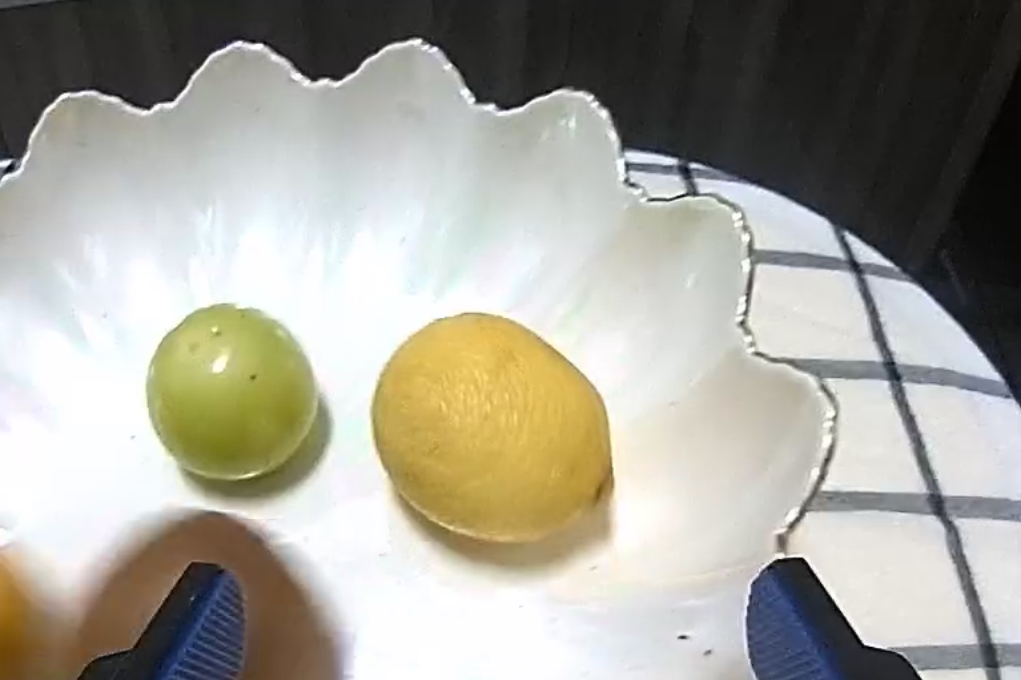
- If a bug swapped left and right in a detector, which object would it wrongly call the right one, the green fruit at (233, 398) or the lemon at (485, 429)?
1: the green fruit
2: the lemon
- 1
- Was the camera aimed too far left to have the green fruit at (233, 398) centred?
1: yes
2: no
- 2
